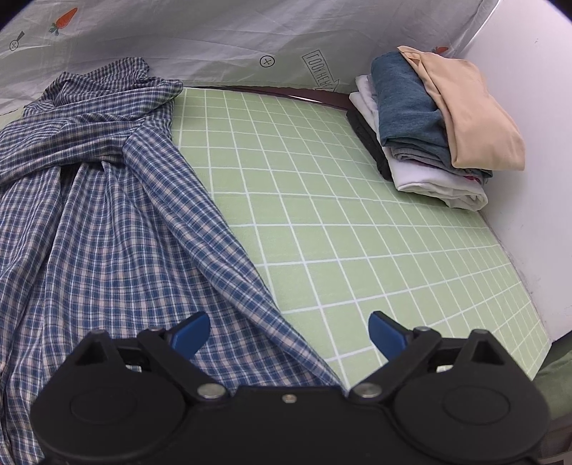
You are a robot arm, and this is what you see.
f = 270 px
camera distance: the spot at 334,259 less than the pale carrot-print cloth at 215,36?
yes
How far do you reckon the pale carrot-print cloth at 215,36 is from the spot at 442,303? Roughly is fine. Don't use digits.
five hundred sixty-eight millimetres
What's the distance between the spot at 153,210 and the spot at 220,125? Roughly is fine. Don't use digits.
two hundred one millimetres
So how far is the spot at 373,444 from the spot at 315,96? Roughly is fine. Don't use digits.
six hundred sixteen millimetres
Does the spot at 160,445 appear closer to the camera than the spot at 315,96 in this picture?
yes
